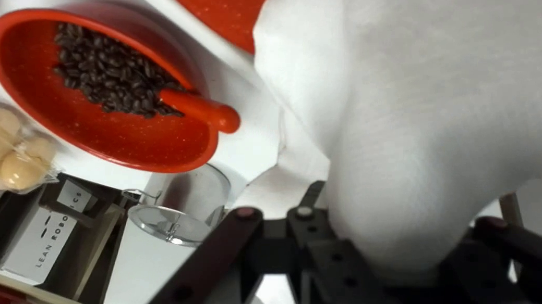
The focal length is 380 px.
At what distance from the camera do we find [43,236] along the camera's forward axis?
1.167 metres

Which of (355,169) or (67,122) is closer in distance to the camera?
(355,169)

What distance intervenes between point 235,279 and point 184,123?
0.240 meters

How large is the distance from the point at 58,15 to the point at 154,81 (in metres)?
0.096

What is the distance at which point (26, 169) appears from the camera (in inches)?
17.17

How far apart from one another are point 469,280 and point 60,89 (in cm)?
33.9

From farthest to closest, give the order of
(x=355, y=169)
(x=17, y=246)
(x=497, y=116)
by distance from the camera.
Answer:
(x=17, y=246)
(x=355, y=169)
(x=497, y=116)

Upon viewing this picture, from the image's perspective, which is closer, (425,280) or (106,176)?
(425,280)

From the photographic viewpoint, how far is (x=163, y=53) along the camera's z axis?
0.233 meters

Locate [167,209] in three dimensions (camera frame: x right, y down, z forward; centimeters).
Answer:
(-10.3, 5.8, 38.8)

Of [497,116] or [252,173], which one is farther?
[252,173]

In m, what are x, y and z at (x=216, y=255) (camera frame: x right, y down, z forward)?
(-0.015, 0.028, 0.105)

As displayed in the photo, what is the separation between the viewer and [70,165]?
507mm

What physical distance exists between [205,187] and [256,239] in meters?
0.296

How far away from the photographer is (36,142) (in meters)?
0.444

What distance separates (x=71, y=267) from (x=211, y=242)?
1383mm

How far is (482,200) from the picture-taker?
0.099m

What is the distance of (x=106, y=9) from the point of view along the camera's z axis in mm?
242

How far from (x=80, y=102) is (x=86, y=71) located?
3.4cm

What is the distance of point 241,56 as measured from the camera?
24.2 centimetres

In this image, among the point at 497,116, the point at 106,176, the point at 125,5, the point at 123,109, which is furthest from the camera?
the point at 106,176

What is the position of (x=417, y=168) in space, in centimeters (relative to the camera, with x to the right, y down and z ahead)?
(3.7, 0.4, 9.6)

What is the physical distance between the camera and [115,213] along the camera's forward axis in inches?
52.89
